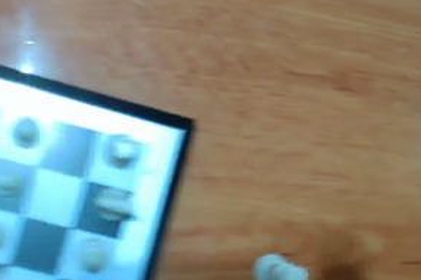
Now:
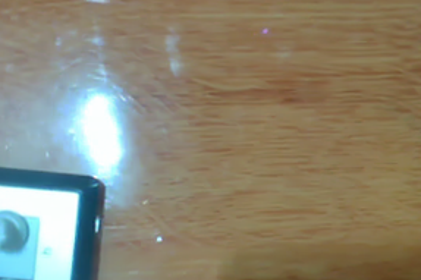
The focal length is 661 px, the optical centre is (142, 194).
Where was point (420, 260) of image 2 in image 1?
[414, 226]
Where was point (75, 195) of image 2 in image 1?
[179, 133]
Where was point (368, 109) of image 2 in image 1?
[398, 106]
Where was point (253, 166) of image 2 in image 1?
[307, 134]
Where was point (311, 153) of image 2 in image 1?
[352, 132]
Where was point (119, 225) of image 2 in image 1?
[198, 162]
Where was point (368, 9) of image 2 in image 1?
[411, 31]
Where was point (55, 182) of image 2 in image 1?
[165, 120]
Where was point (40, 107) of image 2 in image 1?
[152, 58]
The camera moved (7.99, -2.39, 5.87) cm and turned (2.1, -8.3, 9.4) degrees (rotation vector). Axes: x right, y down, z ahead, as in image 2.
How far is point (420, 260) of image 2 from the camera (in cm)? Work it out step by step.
Match in image 1: (414, 226)
Lens distortion: small
Corrected for the turn = (414, 226) rotated by (-2.1, 8.3, -9.4) degrees = (538, 197)
Disparity in x = 538 − 420 = 118 px
Pixels from centre = 538 − 142 = 396 px
Depth = (focal length × move right − pixels from centre × move ahead) / disparity = (661 × 7.99 − 396 × 5.87) / 118 = (5281.39 − 2324.52) / 118 = 2956.87 / 118 = 25.1 cm
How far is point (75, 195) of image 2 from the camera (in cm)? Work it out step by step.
Match in image 1: (179, 133)
Lens distortion: small
Corrected for the turn = (179, 133) rotated by (-2.1, 8.3, -9.4) degrees = (267, 143)
Disparity in x = 267 − 75 = 192 px
Pixels from centre = 267 − 142 = 125 px
Depth = (focal length × move right − pixels from centre × move ahead) / disparity = (661 × 7.99 − 125 × 5.87) / 192 = (5281.39 − 733.75) / 192 = 4547.64 / 192 = 23.7 cm
